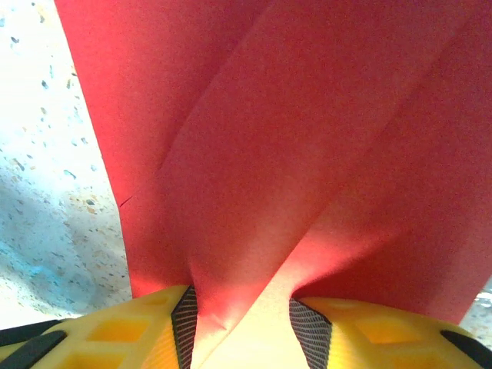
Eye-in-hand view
Query: Would you say the paper located at (269, 138) is less than 1 inch from the gripper's fingertips? Yes or no?
Result: No
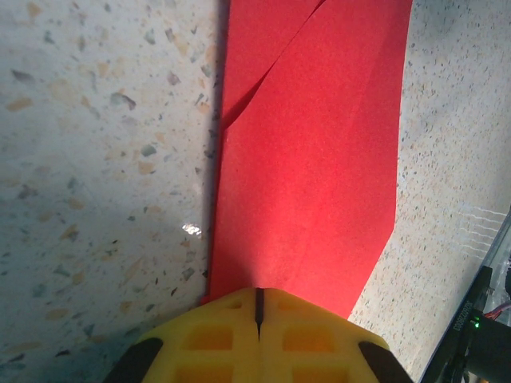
Query: Would you say the sheet located at (311, 159) is less than 4 inches from the gripper's fingertips? Yes or no?
Result: Yes
